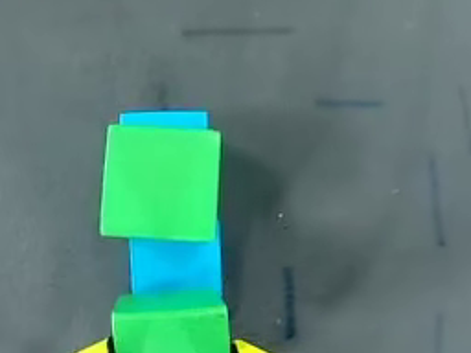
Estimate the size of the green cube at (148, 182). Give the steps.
Actual span ≈ 3.0 cm
Edge pixels: (104, 180), (218, 186)
Span in pixels = √((218 − 104)² + (186 − 180)²) = 114 px
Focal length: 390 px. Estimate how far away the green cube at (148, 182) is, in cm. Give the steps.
Distance from the camera = focal length × actual span / span in pixels = 390 × 3.0 / 114 = 10.3 cm
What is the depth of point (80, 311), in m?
0.154
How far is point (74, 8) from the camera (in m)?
0.163
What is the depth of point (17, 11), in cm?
16.1
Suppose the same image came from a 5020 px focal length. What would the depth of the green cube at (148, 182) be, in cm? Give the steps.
Distance from the camera = focal length × actual span / span in pixels = 5020 × 3.0 / 114 = 132.1 cm
